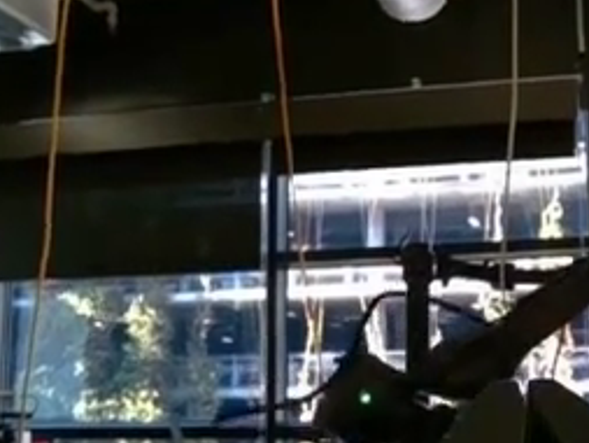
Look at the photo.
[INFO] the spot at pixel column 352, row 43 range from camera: 3.45 m.
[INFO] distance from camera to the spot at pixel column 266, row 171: 3.51 m.
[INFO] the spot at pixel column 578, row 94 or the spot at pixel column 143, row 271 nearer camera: The spot at pixel column 578, row 94.
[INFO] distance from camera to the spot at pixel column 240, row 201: 3.54 m.
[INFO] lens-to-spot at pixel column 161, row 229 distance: 3.65 m.
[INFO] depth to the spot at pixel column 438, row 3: 3.19 m.
